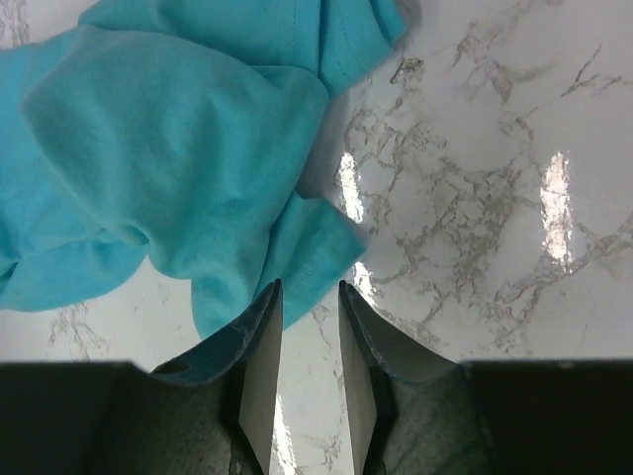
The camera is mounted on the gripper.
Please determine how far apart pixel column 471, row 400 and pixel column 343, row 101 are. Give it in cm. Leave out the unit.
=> 14.2
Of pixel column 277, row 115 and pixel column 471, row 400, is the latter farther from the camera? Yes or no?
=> No.
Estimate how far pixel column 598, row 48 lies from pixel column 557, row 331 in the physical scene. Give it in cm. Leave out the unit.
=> 9.8
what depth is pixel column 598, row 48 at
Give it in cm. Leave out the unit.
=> 12.0
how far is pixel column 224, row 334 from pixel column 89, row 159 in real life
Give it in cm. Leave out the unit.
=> 9.2
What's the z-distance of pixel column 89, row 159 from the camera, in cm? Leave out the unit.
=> 14.0
